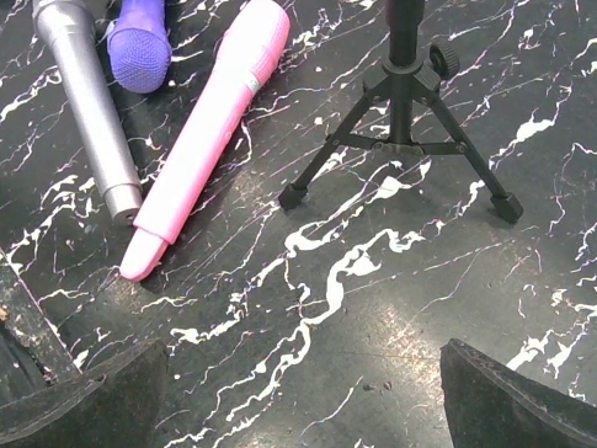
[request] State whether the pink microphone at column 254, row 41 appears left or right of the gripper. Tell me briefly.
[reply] My answer: left.
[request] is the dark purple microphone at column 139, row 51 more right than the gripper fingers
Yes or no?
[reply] no
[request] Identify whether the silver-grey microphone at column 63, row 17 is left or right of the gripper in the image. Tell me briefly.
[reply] left
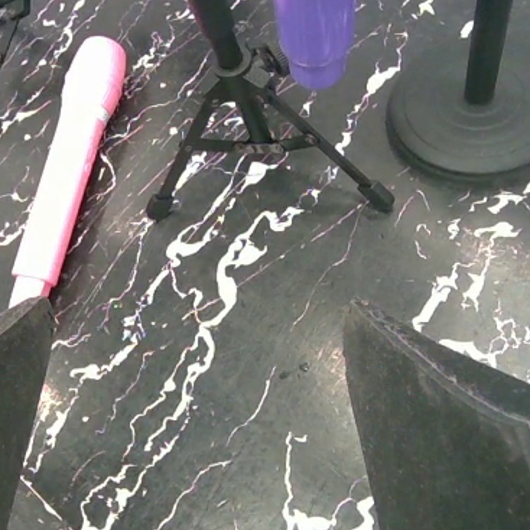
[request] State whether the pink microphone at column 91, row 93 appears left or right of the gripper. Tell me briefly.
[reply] My answer: left.
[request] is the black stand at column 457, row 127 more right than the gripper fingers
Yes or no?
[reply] yes
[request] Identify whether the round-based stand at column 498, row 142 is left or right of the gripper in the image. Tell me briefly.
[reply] right
